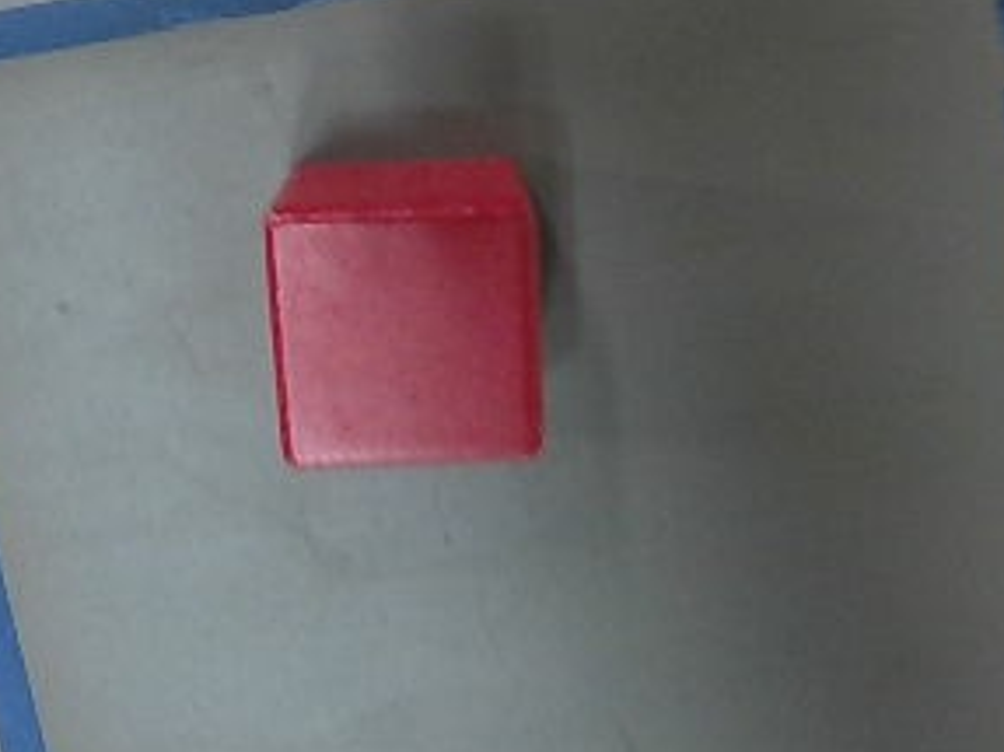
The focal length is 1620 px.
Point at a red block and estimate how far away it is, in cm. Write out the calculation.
Pixel: (407, 260)
Endpoints: (273, 318), (535, 307)
Apparent size = sqrt((535 - 273)**2 + (318 - 307)**2) = 262 px
Physical size ~ 4.8 cm
Depth = focal length * physical size / apparent size = 1620 * 4.8 / 262 = 29.7 cm
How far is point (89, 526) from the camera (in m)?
0.357
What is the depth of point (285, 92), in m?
0.337
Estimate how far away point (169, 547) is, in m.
0.359
